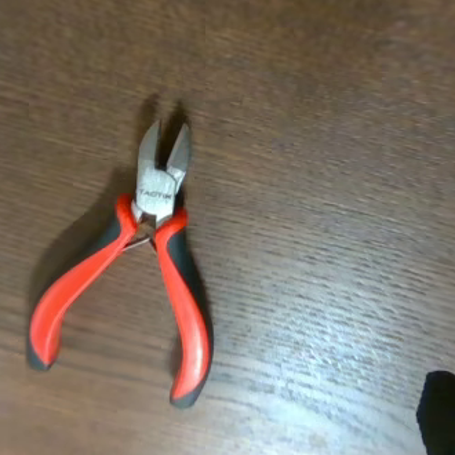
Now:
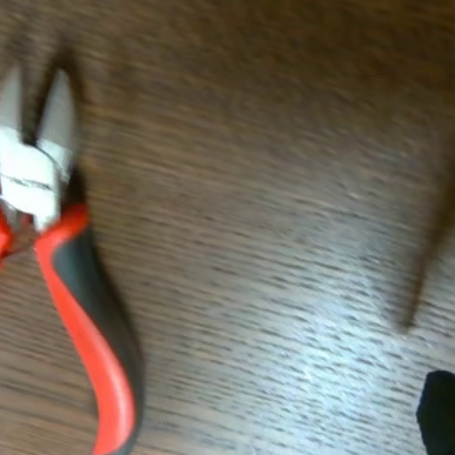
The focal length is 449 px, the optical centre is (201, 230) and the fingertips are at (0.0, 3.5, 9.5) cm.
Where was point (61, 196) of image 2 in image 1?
[174, 202]
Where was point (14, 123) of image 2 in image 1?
[152, 156]
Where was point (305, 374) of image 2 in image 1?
[327, 327]
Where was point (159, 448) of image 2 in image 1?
[215, 397]
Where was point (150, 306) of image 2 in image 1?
[220, 281]
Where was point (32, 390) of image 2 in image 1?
[121, 354]
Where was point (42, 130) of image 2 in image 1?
[169, 160]
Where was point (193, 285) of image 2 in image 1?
[252, 264]
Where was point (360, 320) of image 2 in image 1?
[365, 285]
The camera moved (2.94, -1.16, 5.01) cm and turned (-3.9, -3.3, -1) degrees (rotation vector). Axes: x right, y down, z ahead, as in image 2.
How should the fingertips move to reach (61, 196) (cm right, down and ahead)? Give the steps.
Same point in image 1: (174, 202)
Lens distortion: small
Corrected for the turn = (174, 202) rotated by (3.9, 3.3, 1) degrees = (201, 171)
Parallax in x = 201 − 61 = 140 px
Pixels from centre = 201 − 201 = 0 px
Depth = (focal length × move right − pixels from centre × move ahead) ÷ parallax = (449 × 2.94 − 0 × 5.01) ÷ 140 = (1320.06 − 0) ÷ 140 = 1320.06 ÷ 140 = 9.4 cm
Right of the camera = (x − centre x) × depth ÷ focal length = (61 − 201) × 9.4 ÷ 449 = -2.9 cm
Down from the camera = (y − centre y) × depth ÷ focal length = (196 − 230) × 9.4 ÷ 449 = -0.7 cm
From the fingertips = (right, down, depth) − fingertips = (-2.9, -0.7, 9.4) − (0.0, 3.5, 9.5) = (-2.9, -4.2, -0.1) cm
Between the fingers? no
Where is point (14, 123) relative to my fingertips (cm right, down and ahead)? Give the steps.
Same point in image 1: (152, 156)
Lens distortion: small
Corrected for the turn = (152, 156) rotated by (3.9, 3.3, 1) degrees = (179, 124)
Parallax in x = 179 − 14 = 165 px
Pixels from centre = 179 − 201 = -22 px
Depth = (focal length × move right − pixels from centre × move ahead) ÷ parallax = (449 × 2.94 − (-22) × 5.01) ÷ 165 = (1320.06 − (-110.22)) ÷ 165 = 1430.28 ÷ 165 = 8.7 cm
Right of the camera = (x − centre x) × depth ÷ focal length = (14 − 201) × 8.7 ÷ 449 = -3.6 cm
Down from the camera = (y − centre y) × depth ÷ focal length = (123 − 230) × 8.7 ÷ 449 = -2.1 cm
From the fingertips = (right, down, depth) − fingertips = (-3.6, -2.1, 8.7) − (0.0, 3.5, 9.5) = (-3.6, -5.6, -0.8) cm
Between the fingers? no
